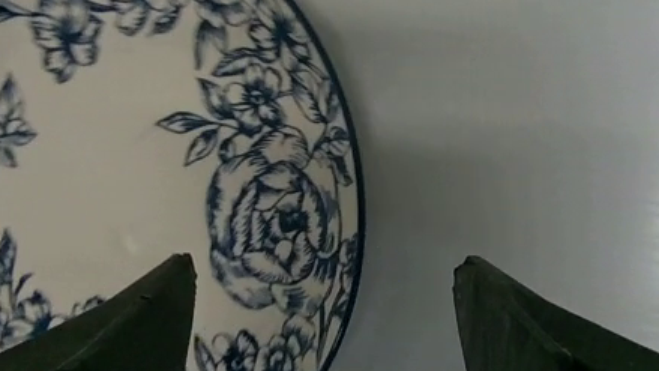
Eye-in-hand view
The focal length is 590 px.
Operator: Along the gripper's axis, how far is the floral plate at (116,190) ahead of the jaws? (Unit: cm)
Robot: 7.8
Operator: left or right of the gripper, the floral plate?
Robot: left
